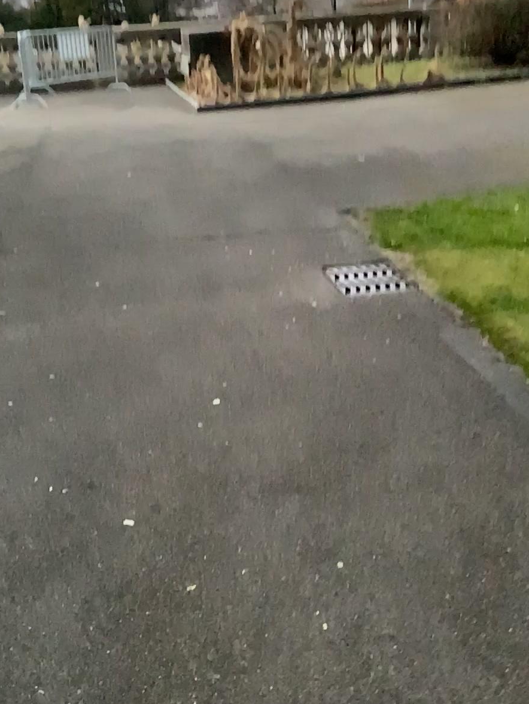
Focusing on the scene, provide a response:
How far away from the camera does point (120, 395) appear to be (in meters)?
3.66

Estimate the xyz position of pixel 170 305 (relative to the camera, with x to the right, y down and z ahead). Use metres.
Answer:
(-0.46, -0.22, 4.60)

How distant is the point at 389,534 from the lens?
271 centimetres

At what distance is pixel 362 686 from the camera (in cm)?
215

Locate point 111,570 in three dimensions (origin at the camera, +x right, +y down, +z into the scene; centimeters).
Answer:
(-41, 58, 260)

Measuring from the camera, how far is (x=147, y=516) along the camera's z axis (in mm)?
2852

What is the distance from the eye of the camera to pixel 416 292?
4621 millimetres

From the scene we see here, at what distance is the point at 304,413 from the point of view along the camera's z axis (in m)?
3.46

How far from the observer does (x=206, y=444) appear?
3.26 meters

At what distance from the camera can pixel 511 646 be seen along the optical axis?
7.37 ft

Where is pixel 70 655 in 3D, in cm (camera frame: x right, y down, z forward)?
(-45, 71, 228)

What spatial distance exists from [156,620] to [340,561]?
0.52 metres

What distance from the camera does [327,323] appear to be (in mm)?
4295
